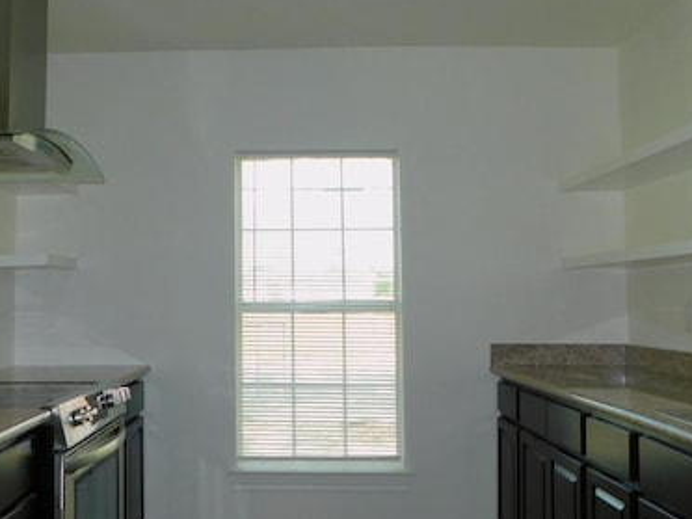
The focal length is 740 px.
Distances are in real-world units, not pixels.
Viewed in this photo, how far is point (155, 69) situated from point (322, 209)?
44.4 inches

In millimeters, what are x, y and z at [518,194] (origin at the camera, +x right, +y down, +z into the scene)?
(860, -332, 3830)

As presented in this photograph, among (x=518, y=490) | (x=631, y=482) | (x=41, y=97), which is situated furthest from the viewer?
(x=518, y=490)

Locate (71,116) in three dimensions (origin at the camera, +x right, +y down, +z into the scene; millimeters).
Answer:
(-1422, -743, 3669)

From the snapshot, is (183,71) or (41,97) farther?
(183,71)

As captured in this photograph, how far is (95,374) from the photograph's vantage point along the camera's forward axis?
10.5ft

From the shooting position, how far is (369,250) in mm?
3831

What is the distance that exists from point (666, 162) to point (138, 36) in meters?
2.40

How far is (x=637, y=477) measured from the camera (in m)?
2.27

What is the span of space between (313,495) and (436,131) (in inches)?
76.1

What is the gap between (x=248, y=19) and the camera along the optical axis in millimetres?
3319

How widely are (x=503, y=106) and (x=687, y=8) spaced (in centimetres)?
92

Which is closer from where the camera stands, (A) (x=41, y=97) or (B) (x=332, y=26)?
(A) (x=41, y=97)

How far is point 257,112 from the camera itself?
147 inches

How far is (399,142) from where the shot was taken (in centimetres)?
379

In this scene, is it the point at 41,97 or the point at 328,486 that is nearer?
the point at 41,97

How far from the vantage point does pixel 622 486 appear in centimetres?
235

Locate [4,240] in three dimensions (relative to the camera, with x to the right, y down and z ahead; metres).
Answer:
(-1.71, -0.09, 3.52)

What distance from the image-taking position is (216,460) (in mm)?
3637

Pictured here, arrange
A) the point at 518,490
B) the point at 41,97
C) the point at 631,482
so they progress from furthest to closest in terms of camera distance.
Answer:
the point at 518,490 → the point at 41,97 → the point at 631,482

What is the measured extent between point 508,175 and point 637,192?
0.60 meters

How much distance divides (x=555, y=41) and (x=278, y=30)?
1.39 meters

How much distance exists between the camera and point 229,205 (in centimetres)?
370
